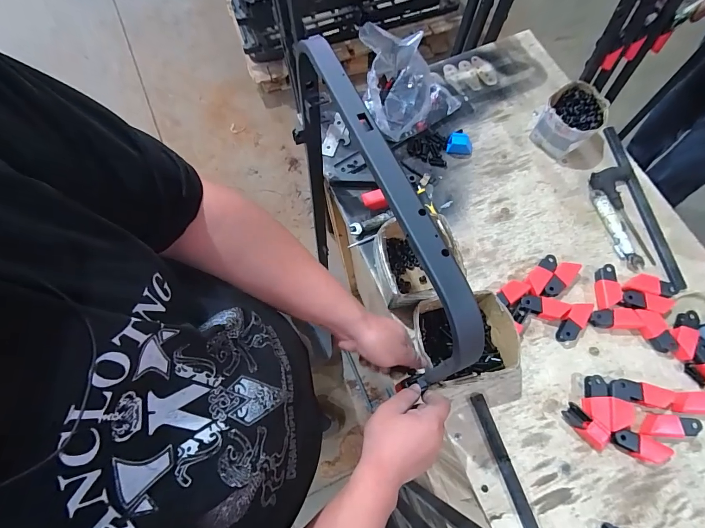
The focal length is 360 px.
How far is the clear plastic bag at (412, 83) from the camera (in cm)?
76.6
